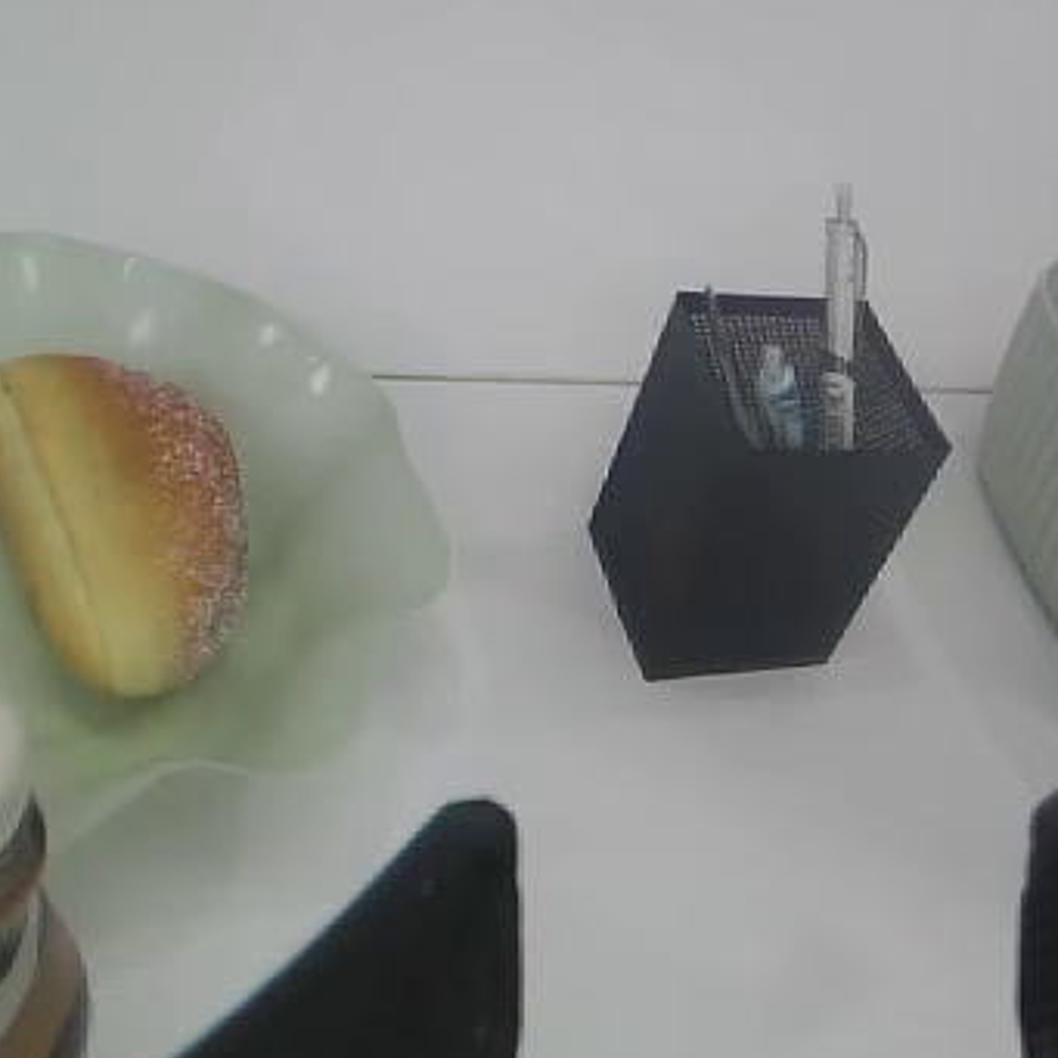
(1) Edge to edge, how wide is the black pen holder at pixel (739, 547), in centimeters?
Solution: The black pen holder at pixel (739, 547): about 10 centimeters.
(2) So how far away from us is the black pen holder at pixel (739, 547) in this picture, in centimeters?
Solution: Around 46 centimeters.
